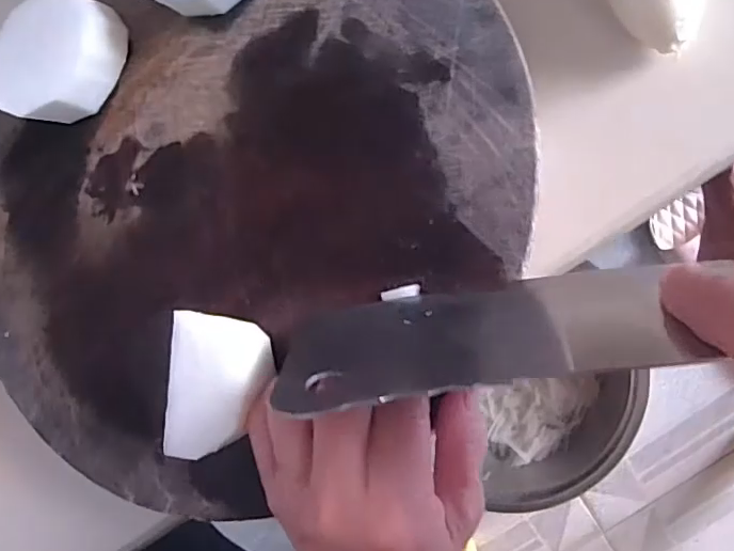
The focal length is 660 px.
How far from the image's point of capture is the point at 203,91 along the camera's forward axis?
0.959ft

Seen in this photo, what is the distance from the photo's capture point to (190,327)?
24.7cm

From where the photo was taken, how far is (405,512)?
21.4 cm

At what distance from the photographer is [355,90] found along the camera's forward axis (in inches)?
10.60

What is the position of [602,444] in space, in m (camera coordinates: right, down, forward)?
(0.260, 0.183, 0.675)

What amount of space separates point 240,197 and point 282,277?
4.2 cm

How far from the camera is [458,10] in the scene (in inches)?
10.10

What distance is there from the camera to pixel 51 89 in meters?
0.272

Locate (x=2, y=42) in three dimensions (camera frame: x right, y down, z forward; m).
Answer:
(-0.181, -0.121, 0.276)

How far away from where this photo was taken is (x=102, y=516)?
35.4 centimetres

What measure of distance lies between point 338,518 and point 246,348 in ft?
0.257

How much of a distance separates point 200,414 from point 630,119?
0.223 meters

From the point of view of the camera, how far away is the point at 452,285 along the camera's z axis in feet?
0.843

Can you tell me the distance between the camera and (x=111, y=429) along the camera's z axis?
0.302 meters

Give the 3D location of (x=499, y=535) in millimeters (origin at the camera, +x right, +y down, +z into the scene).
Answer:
(162, 319, 753)
